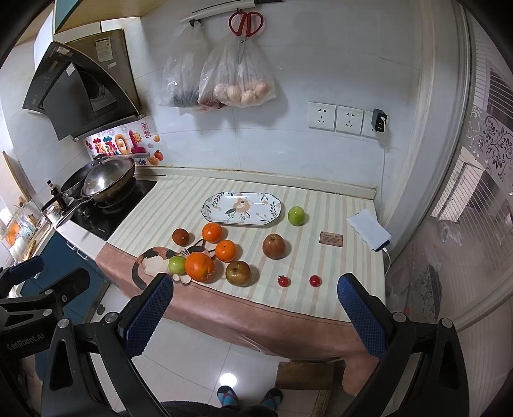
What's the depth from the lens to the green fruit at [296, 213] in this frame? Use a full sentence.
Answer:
The distance from the camera to the green fruit at [296, 213] is 599 mm.
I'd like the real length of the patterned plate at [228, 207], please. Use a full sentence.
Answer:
Tip to tip, the patterned plate at [228, 207] measures about 278 mm.
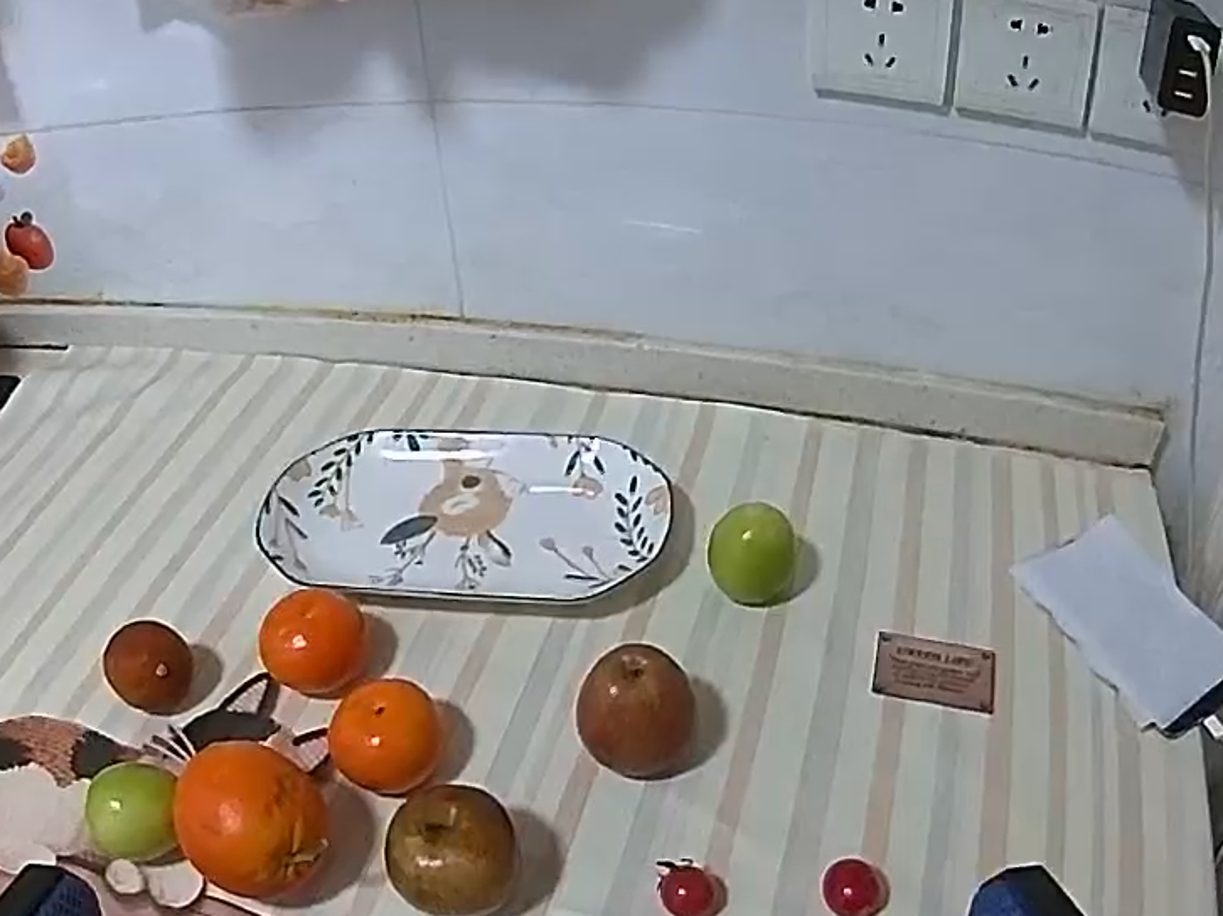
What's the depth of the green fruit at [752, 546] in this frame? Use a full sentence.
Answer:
The distance from the camera to the green fruit at [752, 546] is 604 mm.
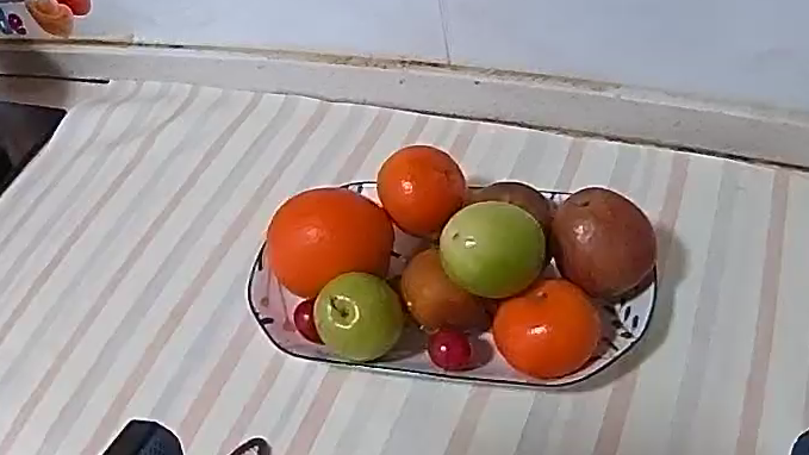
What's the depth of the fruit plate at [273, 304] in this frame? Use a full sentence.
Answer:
The distance from the camera to the fruit plate at [273, 304] is 493 mm.
